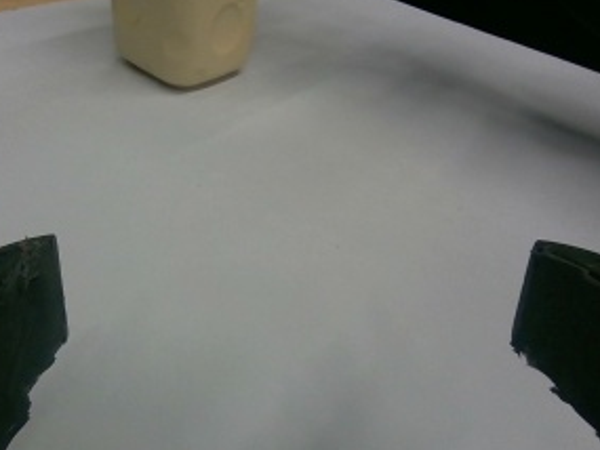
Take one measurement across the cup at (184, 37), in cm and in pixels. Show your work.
True span ≈ 10.0 cm
Opposite edges: (114, 37), (253, 37)
Span in the image = 253 − 114 = 139 px
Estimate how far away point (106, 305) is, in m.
0.188
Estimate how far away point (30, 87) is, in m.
0.301
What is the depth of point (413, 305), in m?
0.212
